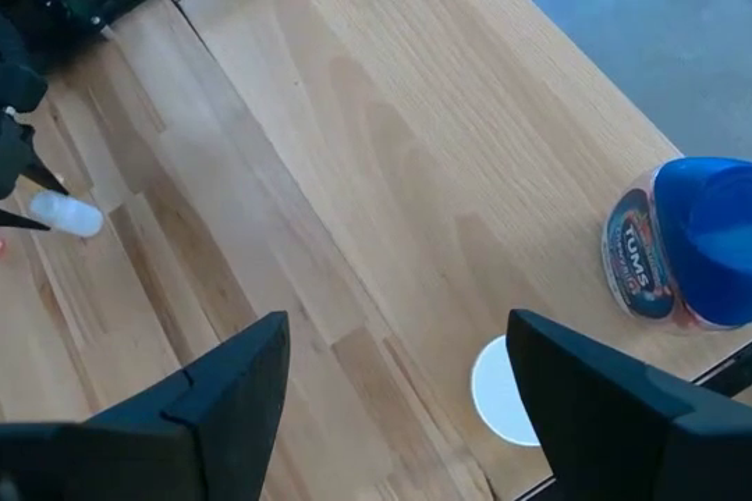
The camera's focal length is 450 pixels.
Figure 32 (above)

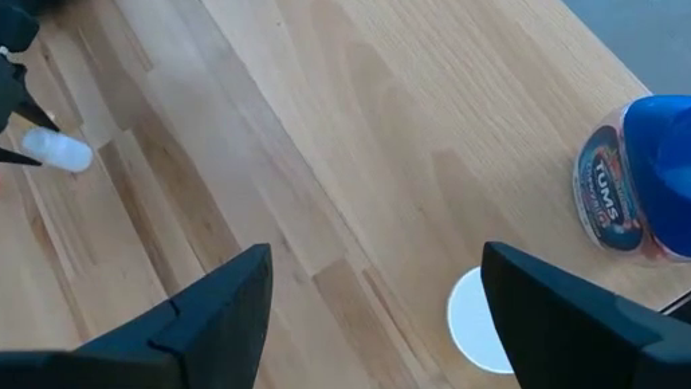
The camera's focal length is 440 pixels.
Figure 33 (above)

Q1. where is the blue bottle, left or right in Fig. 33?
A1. right

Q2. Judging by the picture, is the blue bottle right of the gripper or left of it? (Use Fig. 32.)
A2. right

